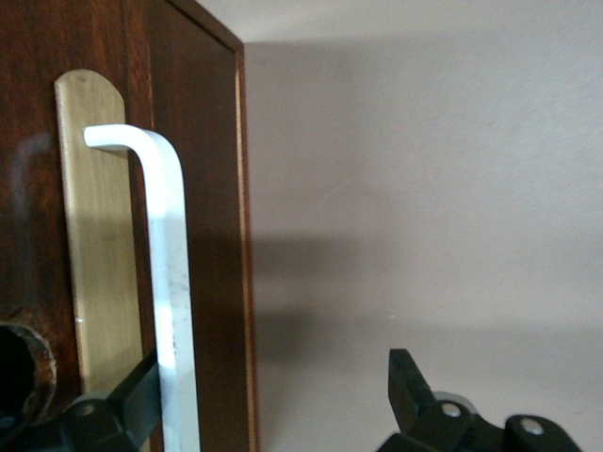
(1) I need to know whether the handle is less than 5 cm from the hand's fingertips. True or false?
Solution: false
